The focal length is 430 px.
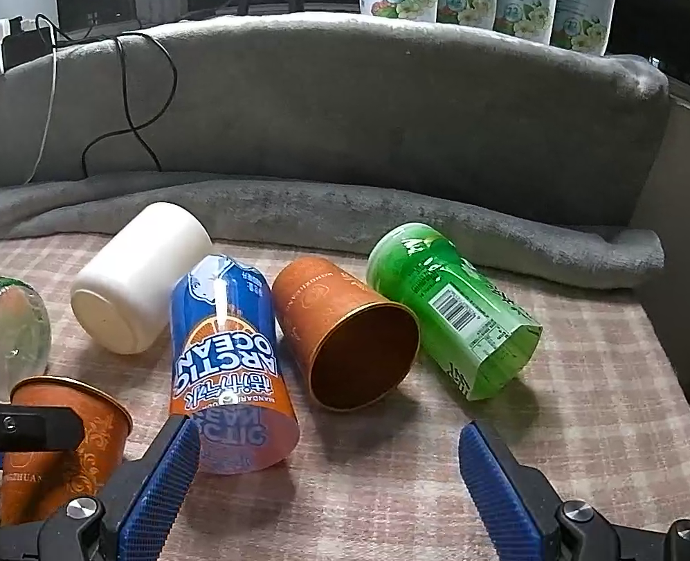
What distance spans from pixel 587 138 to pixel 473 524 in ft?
1.090

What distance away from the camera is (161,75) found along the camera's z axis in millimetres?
338

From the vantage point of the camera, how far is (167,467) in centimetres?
8.8

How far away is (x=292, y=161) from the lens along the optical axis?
1.257 feet

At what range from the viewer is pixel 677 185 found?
0.332 meters

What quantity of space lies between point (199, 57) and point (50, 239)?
0.254m

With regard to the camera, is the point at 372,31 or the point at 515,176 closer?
the point at 372,31

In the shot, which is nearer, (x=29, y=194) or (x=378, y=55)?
(x=378, y=55)

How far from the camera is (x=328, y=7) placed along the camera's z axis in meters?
0.955

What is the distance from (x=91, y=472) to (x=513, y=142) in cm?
38.8

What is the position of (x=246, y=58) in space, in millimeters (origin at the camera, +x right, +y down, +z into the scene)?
(-83, -194, 328)

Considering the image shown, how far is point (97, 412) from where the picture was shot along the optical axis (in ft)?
0.552

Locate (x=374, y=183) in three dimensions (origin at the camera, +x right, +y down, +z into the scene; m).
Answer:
(0.027, -0.090, 0.388)

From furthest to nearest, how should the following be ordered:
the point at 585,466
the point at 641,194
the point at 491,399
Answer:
the point at 641,194
the point at 491,399
the point at 585,466

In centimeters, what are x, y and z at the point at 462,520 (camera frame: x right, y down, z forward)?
(6.1, 12.0, 18.6)

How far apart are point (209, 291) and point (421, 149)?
9.12 inches

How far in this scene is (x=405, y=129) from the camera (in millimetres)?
354

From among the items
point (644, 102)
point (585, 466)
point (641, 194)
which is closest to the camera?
point (585, 466)

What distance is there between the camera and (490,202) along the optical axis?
384 millimetres

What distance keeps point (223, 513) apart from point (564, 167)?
385 millimetres

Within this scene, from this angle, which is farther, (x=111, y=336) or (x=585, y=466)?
(x=111, y=336)

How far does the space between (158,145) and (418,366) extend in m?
0.321

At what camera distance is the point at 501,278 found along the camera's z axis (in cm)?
34.8
